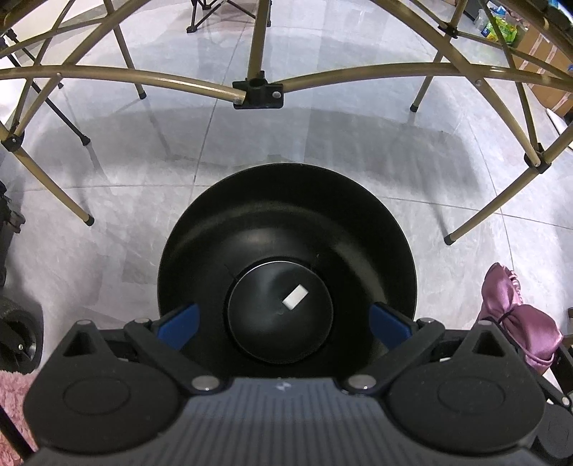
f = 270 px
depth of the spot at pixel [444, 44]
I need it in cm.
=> 14.1 centimeters.
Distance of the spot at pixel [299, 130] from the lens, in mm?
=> 611 millimeters.
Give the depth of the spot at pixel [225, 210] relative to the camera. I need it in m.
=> 0.263 meters.
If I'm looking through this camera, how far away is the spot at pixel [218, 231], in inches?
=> 10.9 inches.
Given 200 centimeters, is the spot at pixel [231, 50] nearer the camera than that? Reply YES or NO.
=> YES.
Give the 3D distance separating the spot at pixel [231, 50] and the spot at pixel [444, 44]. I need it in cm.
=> 84.3 centimeters.
